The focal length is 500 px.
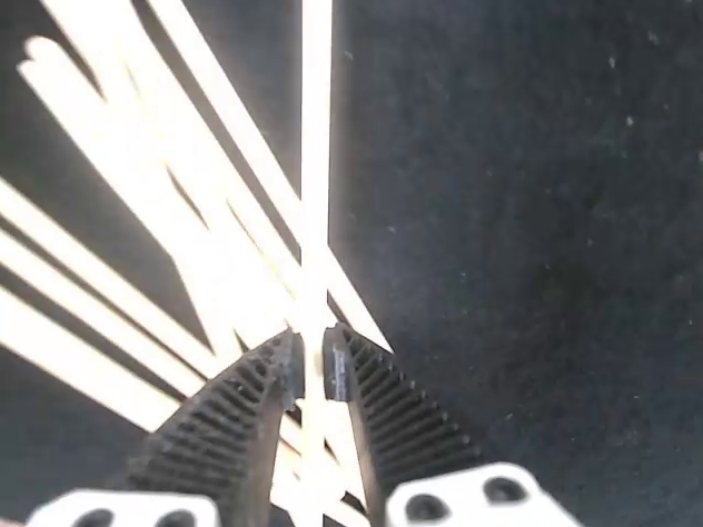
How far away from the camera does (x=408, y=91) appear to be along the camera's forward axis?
0.128 m

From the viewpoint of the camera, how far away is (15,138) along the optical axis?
12.6 cm

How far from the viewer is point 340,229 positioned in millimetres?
139

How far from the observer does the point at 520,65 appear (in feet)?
0.417

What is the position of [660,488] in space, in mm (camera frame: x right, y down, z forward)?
(114, 84, 182)

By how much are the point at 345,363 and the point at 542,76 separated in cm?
8.8

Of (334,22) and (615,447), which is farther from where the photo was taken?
(615,447)

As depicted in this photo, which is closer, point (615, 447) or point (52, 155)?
point (52, 155)

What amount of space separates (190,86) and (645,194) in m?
0.126

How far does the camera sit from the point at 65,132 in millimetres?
126

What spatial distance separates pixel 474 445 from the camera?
0.287ft

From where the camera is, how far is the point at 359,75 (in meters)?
0.126

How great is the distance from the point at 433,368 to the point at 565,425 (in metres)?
0.053

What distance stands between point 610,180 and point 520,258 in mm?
32

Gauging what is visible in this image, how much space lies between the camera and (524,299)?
151 millimetres

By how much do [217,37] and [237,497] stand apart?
0.100 m

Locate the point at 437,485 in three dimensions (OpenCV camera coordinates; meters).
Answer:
(0.013, 0.034, 0.077)

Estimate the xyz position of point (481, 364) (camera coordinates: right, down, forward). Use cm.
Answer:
(4.1, 3.2, 15.8)

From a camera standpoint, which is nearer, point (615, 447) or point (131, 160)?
point (131, 160)

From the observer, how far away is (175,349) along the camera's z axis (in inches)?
5.87

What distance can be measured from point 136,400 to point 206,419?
2.80 inches
